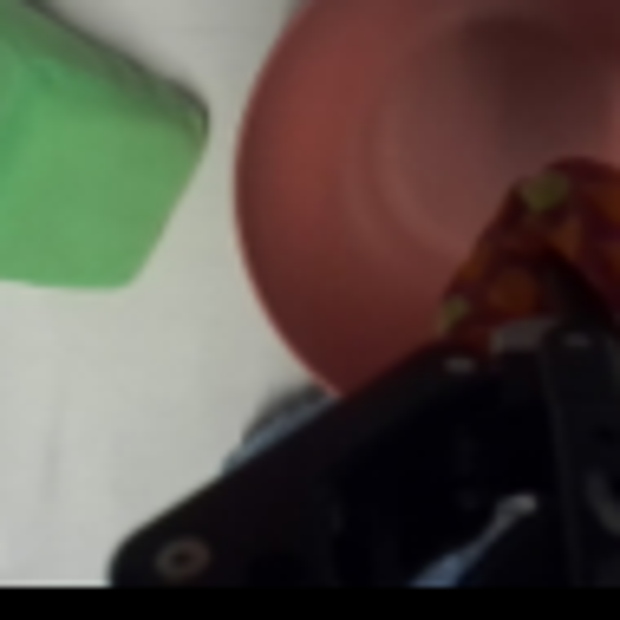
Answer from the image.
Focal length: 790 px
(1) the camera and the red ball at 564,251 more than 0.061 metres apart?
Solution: Yes.
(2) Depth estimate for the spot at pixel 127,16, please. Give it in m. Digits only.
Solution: 0.276
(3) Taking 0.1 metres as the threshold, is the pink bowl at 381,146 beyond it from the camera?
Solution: Yes.
